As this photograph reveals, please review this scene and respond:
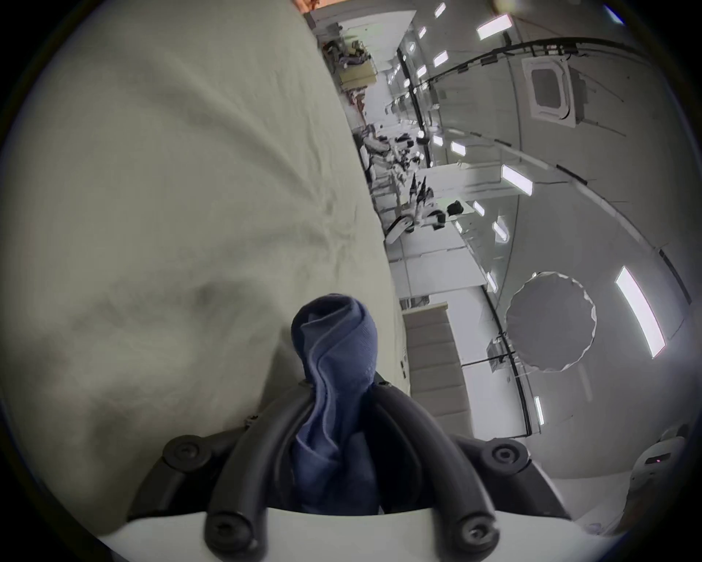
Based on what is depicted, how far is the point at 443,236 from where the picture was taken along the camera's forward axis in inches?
156.16

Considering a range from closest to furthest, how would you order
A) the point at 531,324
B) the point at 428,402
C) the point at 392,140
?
the point at 428,402 < the point at 531,324 < the point at 392,140

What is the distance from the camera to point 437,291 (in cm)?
300.6

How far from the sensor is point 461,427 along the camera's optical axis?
32.46 inches

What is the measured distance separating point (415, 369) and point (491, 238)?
9.084 meters

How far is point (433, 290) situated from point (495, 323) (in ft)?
19.284

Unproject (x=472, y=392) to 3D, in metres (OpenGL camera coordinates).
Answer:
(3.952, -3.614, -5.417)

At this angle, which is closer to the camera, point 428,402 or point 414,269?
point 428,402

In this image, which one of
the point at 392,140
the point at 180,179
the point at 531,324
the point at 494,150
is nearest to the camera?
the point at 180,179

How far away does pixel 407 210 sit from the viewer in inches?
106.69

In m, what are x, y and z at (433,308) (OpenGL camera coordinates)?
(0.632, -0.202, -1.509)

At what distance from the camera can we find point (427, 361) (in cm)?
121.0

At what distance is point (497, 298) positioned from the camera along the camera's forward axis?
773.7cm

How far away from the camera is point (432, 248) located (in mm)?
3775

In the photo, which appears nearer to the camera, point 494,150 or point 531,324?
point 531,324

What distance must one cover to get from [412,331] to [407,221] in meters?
1.796

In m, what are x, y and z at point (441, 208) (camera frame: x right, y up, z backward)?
(1.227, 1.012, -2.563)

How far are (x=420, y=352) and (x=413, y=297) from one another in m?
1.902

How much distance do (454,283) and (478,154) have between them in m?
5.717

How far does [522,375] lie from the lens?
4.777m

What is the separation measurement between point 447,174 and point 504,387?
23.089 feet

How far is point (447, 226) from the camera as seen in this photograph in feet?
13.660

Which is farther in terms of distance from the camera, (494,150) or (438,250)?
(494,150)
